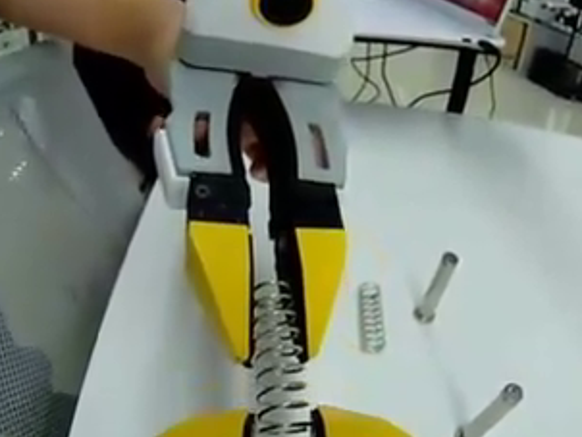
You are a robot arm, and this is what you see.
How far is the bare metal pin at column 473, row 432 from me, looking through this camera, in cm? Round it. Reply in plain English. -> The range from the camera to the bare metal pin at column 473, row 432 is 19 centimeters.
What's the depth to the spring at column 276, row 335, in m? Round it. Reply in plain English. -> The spring at column 276, row 335 sits 0.13 meters from the camera.
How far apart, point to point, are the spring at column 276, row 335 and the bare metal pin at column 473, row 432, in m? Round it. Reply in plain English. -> A string stretched from the spring at column 276, row 335 to the bare metal pin at column 473, row 432 would measure 0.15 meters.
